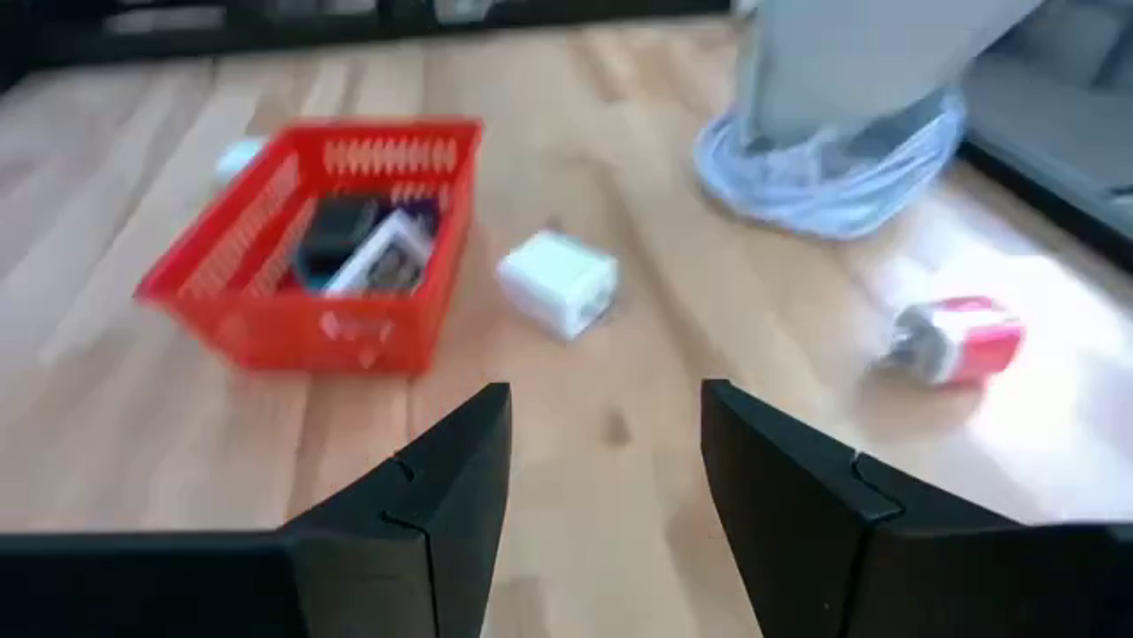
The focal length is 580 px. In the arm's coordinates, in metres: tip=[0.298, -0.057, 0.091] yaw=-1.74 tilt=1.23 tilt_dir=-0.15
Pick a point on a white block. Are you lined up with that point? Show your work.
White block: at (562, 280)
Spot straight below the gripper: (619, 634)
Offset right in the image ~ -0.016 m
Offset up in the image ~ 0.138 m
Image right, in the arm's axes = (cos(yaw), sin(yaw)) = (cos(-1.74), sin(-1.74)) = (-0.168, -0.986)
Image up, in the arm's axes = (-sin(yaw), cos(yaw)) = (0.986, -0.168)
Move = offset right * image right + offset up * image up = -0.016 * (-0.168, -0.986) + 0.138 * (0.986, -0.168) = (0.139, -0.007) m
New position = tip + move = (0.298, -0.057) + (0.139, -0.007) = (0.437, -0.064) m
Length of the move = sqrt(0.139**2 + (-0.007)**2) = 0.139 m
Lined up (within 0.02 m)? 0.139 >= 0.02, so no
